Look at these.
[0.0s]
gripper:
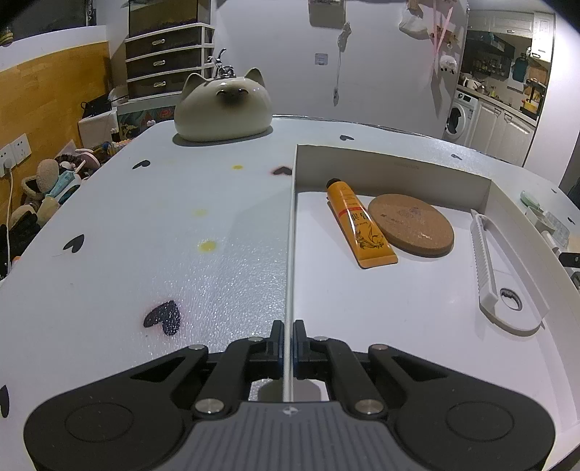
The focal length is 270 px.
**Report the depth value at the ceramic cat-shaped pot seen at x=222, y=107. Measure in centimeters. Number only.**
36.4

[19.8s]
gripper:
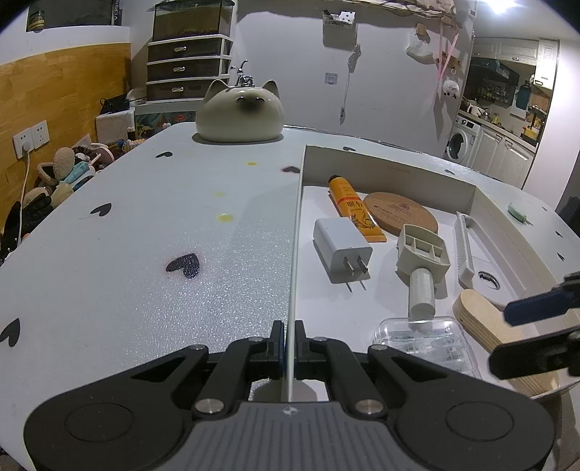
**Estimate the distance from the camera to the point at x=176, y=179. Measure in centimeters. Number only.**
32.6

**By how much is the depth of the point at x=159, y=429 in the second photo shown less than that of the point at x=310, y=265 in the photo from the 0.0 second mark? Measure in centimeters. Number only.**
16.7

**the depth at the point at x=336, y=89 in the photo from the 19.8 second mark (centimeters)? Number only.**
103.8

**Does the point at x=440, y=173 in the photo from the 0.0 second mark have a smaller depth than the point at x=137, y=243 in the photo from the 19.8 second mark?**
no

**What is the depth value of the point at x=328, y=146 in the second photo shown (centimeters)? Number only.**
50.0

